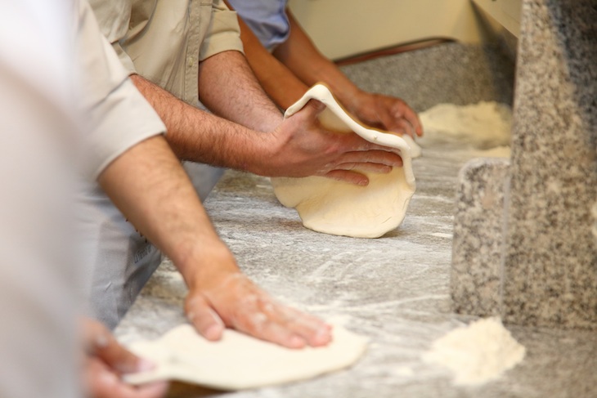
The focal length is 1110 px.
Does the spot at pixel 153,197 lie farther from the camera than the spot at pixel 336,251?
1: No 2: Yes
1
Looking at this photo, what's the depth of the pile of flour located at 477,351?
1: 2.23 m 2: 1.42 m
2
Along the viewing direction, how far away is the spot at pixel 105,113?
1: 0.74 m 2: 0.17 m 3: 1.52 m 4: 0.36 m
3
